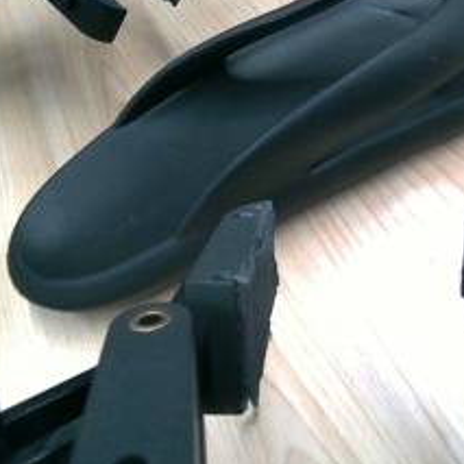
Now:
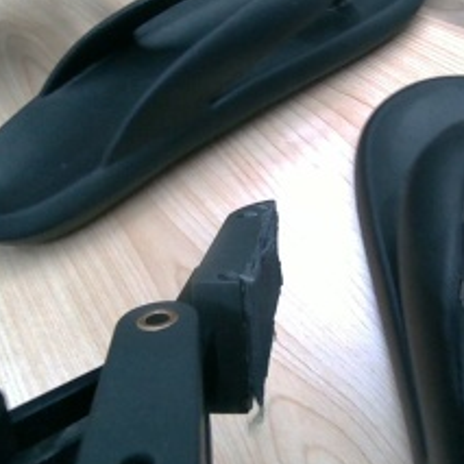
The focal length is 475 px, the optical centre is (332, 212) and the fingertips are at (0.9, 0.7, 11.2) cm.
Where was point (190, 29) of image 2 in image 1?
[292, 60]
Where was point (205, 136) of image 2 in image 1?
[301, 202]
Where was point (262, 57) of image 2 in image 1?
[382, 119]
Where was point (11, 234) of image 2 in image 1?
[70, 302]
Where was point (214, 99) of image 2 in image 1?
[318, 162]
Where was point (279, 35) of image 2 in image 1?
[411, 94]
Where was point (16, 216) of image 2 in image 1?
[76, 282]
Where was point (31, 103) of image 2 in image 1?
[104, 134]
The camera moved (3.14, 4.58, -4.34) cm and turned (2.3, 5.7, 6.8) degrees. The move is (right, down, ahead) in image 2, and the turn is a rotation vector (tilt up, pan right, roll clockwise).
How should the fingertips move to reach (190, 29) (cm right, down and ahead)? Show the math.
In image 1: (292, 60)
Lens distortion: small
With the camera's turn undone = (292, 60) rotated by (-2.3, -5.7, -6.8) degrees = (228, 87)
Parallax in y = 87 − 29 = 58 px
Pixels from centre = 87 − 212 = -125 px
Depth = (focal length × move down − pixels from centre × move ahead) ÷ parallax = (475 × 4.58 − (-125) × (-4.34)) ÷ 58 = (2175.5 − 542.5) ÷ 58 = 1633 ÷ 58 = 28.2 cm
Right of the camera = (x − centre x) × depth ÷ focal length = (190 − 332) × 28.2 ÷ 475 = -8.4 cm
Down from the camera = (y − centre y) × depth ÷ focal length = (29 − 212) × 28.2 ÷ 475 = -10.9 cm
Offset = (right, down, depth) − fingertips = (-8.4, -10.9, 28.2) − (0.9, 0.7, 11.2) = (-9.3, -11.6, 17.0) cm
Would the fingertips close on that exact spot? no
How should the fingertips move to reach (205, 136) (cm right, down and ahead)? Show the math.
In image 1: (301, 202)
Lens distortion: small
With the camera's turn undone = (301, 202) rotated by (-2.3, -5.7, -6.8) degrees = (253, 228)
Parallax in y = 228 − 136 = 92 px
Pixels from centre = 228 − 212 = 16 px
Depth = (focal length × move down − pixels from centre × move ahead) ÷ parallax = (475 × 4.58 − 16 × (-4.34)) ÷ 92 = (2175.5 − (-69.44)) ÷ 92 = 2244.94 ÷ 92 = 24.4 cm
Right of the camera = (x − centre x) × depth ÷ focal length = (205 − 332) × 24.4 ÷ 475 = -6.5 cm
Down from the camera = (y − centre y) × depth ÷ focal length = (136 − 212) × 24.4 ÷ 475 = -3.9 cm
Offset = (right, down, depth) − fingertips = (-6.5, -3.9, 24.4) − (0.9, 0.7, 11.2) = (-7.4, -4.6, 13.2) cm
Would the fingertips close on that exact spot? no
